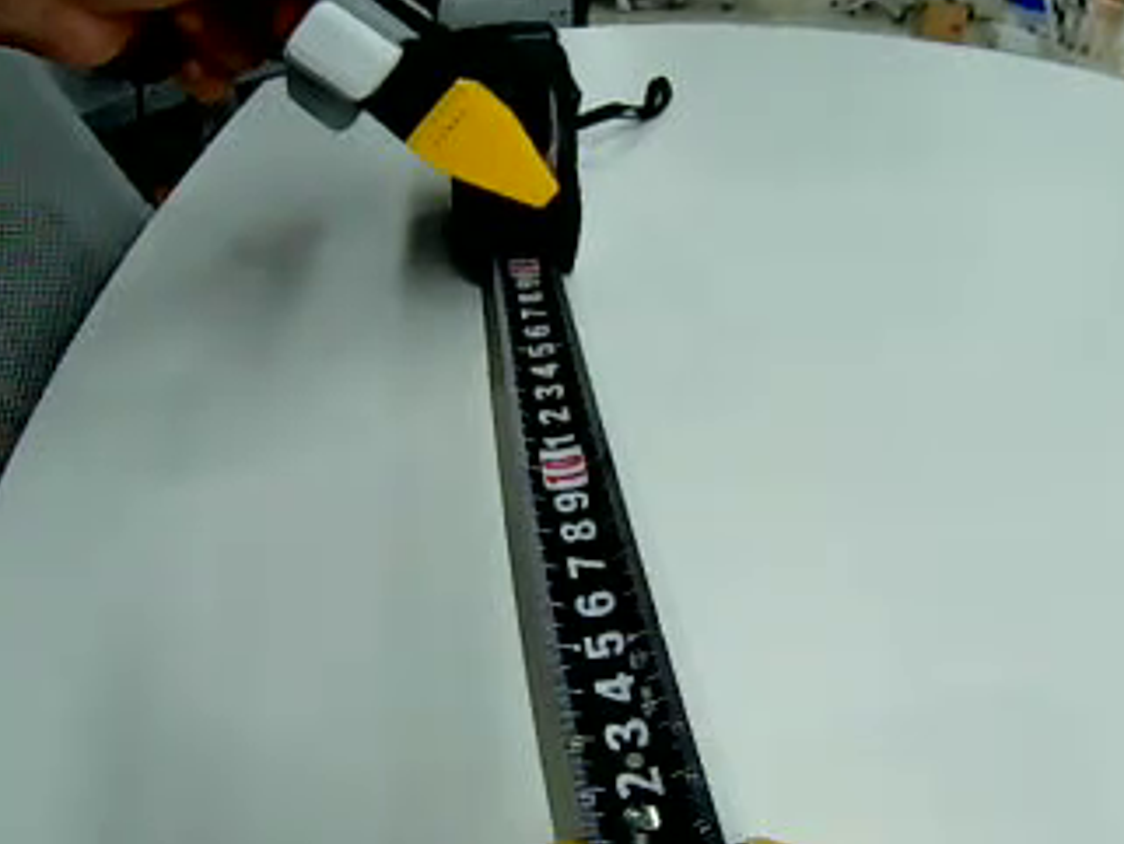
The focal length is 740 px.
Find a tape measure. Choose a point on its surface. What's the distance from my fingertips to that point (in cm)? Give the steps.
Where the fingertips would meet: pixel (690, 817), depth ≈ 12.5 cm
Tape measure: pixel (607, 698), depth ≈ 13.7 cm
Ahead = object depth - fingertip depth = 13.7 - 12.5 = 1.2 cm
Right of the fingertips ≈ -1.6 cm
Down from the fingertips ≈ -2.0 cm
Total distance = √(ahead² + right² + down²) = √(1.2² + (-1.6)² + (-2.0)²) = 2.8 cm
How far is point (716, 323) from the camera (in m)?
0.24
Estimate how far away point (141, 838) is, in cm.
11.6
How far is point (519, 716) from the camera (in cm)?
14.7
